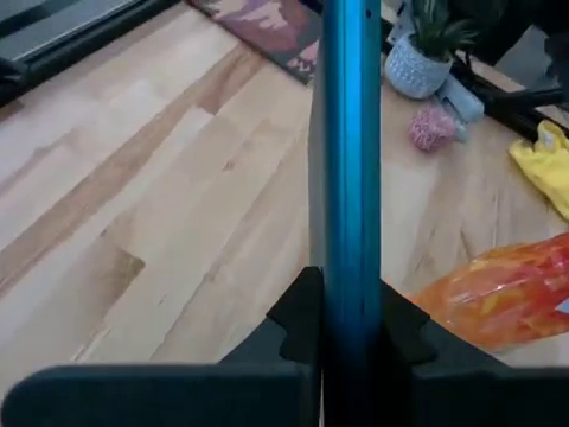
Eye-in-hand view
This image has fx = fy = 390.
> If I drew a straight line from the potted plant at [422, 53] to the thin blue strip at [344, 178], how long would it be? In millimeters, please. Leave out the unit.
619
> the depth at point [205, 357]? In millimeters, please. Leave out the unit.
304
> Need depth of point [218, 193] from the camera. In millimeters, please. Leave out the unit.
399
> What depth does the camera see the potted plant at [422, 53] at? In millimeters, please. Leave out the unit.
600
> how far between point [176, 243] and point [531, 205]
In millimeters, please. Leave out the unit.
515
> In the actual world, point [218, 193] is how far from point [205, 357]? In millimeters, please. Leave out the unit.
164
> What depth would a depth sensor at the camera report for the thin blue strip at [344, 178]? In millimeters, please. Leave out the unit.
71
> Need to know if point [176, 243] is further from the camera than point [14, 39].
No
